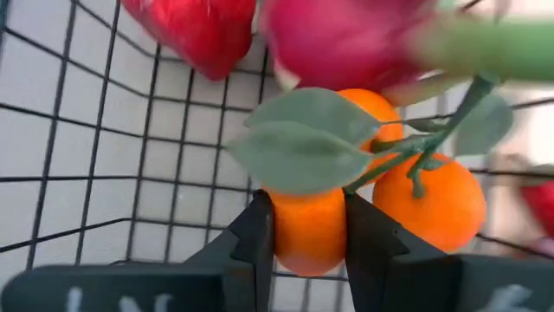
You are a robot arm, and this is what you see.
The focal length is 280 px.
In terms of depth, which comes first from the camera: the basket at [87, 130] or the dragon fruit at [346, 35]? The dragon fruit.
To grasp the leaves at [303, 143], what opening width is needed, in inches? 0.9 in.
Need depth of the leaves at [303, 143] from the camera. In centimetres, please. 9.2 cm.
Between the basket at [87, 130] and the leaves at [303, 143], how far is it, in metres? 0.164 m.
